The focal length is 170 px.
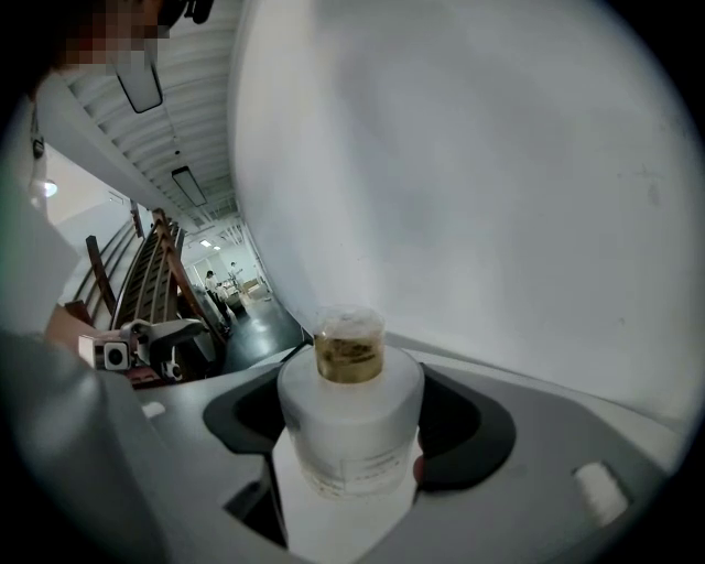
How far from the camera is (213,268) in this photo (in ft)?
16.785

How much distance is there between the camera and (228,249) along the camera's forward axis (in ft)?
17.991

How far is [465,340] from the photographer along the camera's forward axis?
259 millimetres

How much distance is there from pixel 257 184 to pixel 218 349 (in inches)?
118.99

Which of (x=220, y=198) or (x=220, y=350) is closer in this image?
(x=220, y=350)

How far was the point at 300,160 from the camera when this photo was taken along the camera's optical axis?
456mm

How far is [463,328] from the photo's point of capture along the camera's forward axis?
25.6 centimetres

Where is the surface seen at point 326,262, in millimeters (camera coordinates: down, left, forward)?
(-63, 96, 628)

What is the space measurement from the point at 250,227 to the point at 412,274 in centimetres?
300.3

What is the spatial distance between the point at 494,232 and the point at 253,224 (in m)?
2.443

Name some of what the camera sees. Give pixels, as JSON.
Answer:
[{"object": "small bottle", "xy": [350, 431]}]

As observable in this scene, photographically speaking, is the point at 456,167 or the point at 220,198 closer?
the point at 456,167

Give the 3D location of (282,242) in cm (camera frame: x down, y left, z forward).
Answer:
(-25.4, 48.3, 110.1)

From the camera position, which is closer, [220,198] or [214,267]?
[220,198]

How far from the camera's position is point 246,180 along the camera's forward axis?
1385mm

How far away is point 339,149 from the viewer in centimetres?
30.5

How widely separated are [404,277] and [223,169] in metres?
3.917

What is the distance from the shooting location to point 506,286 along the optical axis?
0.565ft
